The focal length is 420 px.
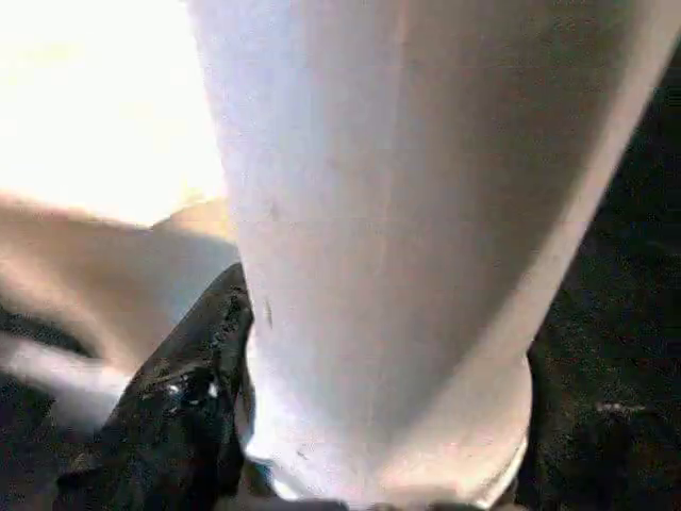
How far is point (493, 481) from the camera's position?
2.88 inches

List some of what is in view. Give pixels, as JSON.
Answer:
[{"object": "leg", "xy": [394, 235]}]
